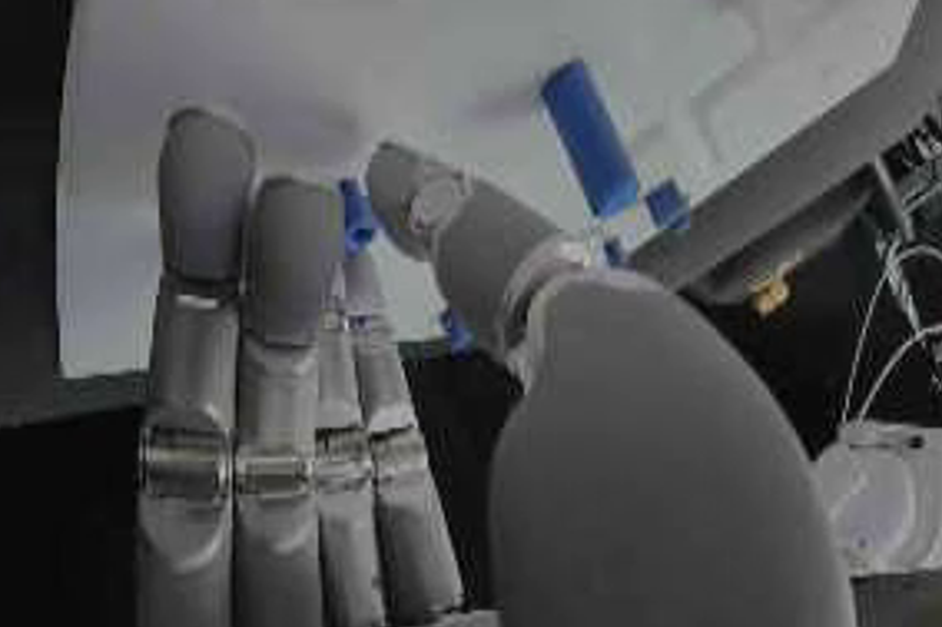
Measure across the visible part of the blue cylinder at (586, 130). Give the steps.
Actual size ≈ 4.6 cm
Edge pixels: (561, 70), (621, 210)
Apparent size = √((621 − 561)² + (210 − 70)²) = 152 px
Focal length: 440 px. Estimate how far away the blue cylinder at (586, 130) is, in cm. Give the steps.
Distance = focal length × actual size ÷ apparent size = 440 × 4.6 ÷ 152 = 13.3 cm
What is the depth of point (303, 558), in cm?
8.5
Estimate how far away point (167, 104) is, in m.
0.089
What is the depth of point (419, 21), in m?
0.105
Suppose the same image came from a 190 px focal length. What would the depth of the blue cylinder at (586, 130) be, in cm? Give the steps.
Distance = focal length × actual size ÷ apparent size = 190 × 4.6 ÷ 152 = 5.7 cm
